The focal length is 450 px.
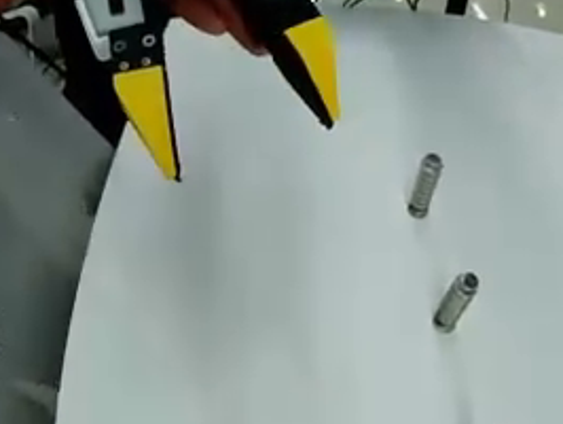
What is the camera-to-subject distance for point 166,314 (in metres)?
0.292

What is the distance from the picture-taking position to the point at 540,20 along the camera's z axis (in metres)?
2.201

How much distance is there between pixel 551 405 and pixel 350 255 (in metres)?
0.176

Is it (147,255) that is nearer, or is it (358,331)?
(358,331)

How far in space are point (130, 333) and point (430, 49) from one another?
44.4 cm

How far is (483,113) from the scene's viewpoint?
416 millimetres

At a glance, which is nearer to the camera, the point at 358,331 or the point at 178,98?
the point at 358,331

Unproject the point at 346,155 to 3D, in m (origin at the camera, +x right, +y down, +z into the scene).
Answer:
(0.054, -0.049, 0.378)

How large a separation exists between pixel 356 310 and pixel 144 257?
159mm

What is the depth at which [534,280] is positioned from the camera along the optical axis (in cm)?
29.5

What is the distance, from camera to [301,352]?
27.1 centimetres

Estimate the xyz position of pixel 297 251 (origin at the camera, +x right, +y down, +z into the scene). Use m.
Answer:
(0.011, 0.028, 0.319)

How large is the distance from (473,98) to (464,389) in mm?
309

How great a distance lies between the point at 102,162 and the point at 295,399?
0.274 metres

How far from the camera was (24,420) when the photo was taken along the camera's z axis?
273mm

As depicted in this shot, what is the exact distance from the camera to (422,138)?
391 mm

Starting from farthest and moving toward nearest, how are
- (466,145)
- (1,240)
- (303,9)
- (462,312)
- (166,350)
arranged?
(466,145)
(1,240)
(166,350)
(462,312)
(303,9)

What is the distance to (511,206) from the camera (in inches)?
13.38

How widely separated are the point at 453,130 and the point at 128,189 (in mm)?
297

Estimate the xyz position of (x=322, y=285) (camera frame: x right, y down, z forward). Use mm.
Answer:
(28, 49, 300)

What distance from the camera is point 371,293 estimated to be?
0.295 metres

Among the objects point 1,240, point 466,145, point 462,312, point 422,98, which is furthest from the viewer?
point 422,98

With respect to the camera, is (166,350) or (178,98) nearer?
(166,350)
